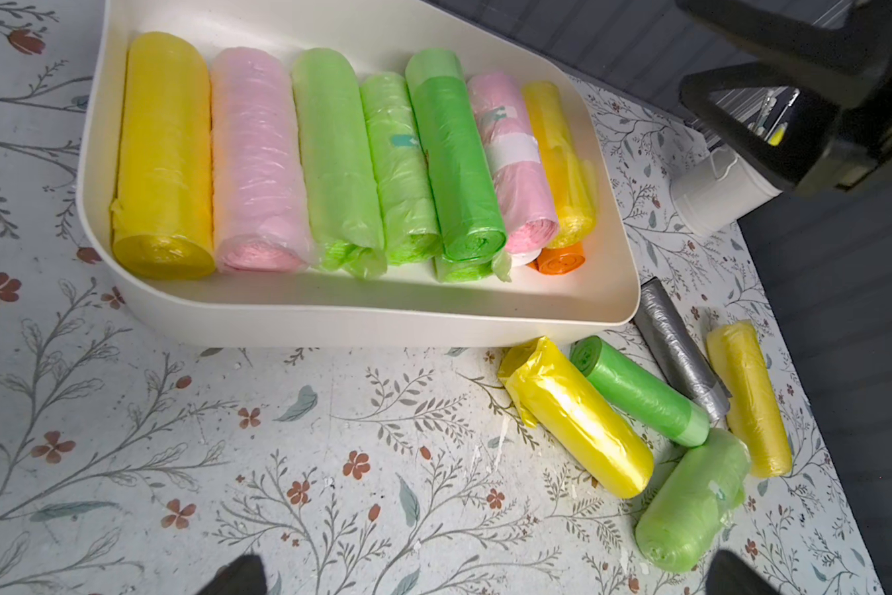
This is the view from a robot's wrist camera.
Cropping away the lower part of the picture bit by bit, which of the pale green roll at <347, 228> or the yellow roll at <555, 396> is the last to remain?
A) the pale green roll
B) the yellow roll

A

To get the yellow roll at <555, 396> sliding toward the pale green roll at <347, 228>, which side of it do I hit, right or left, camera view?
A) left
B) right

B

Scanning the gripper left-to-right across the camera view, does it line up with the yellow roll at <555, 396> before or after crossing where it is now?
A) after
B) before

A

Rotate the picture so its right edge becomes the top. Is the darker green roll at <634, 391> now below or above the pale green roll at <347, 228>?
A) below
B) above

B

